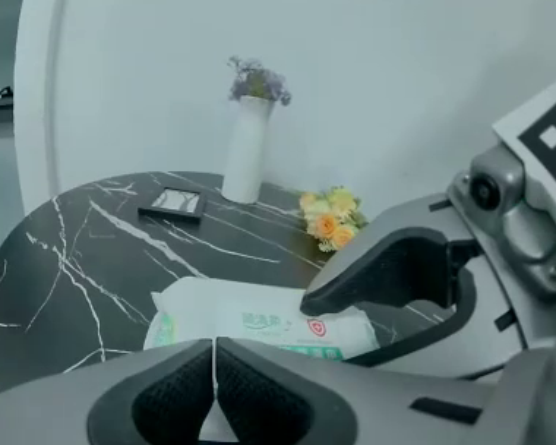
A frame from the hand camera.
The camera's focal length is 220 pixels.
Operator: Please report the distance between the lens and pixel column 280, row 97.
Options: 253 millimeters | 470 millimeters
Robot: 470 millimeters
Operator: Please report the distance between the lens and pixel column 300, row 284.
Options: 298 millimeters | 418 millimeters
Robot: 298 millimeters
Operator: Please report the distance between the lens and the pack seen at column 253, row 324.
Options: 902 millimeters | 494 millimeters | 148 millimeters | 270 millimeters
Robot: 148 millimeters
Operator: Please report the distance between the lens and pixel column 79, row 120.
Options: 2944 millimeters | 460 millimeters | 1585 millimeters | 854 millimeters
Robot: 460 millimeters
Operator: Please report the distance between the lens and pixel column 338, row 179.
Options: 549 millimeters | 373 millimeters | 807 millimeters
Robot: 807 millimeters
